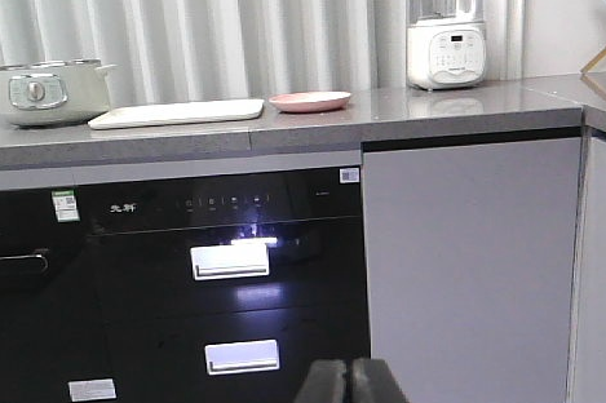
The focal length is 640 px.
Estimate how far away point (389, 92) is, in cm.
175.4
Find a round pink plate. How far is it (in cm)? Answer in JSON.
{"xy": [314, 100], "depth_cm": 153.4}
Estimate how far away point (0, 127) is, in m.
1.525
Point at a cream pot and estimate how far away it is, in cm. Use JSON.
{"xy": [56, 92], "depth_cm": 142.5}
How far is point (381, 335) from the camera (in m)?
1.465
